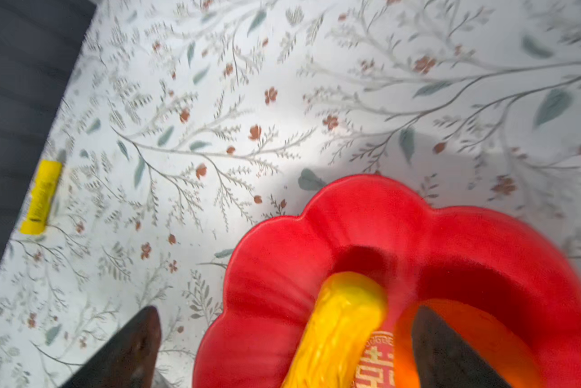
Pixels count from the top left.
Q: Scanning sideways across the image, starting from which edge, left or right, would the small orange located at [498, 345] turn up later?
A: left
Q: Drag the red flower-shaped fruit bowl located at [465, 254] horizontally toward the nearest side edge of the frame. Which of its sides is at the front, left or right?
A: right
